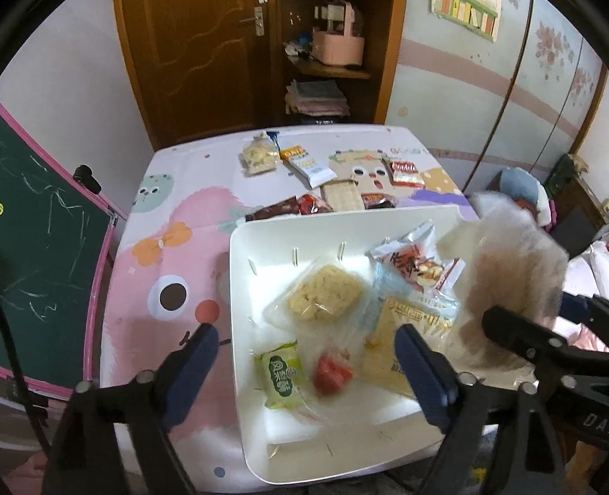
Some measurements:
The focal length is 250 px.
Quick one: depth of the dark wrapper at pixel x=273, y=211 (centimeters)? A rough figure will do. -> Somewhere near 35 cm.
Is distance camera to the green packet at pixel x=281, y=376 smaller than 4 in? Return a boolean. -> False
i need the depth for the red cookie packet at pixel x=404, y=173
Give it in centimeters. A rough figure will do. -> About 43 cm.
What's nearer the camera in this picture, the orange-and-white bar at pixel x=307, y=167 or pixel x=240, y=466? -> Pixel x=240, y=466 is closer.
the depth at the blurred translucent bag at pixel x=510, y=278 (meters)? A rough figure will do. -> Approximately 0.09 m.
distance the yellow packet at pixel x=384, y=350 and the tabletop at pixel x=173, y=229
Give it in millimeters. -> About 349 mm apart.
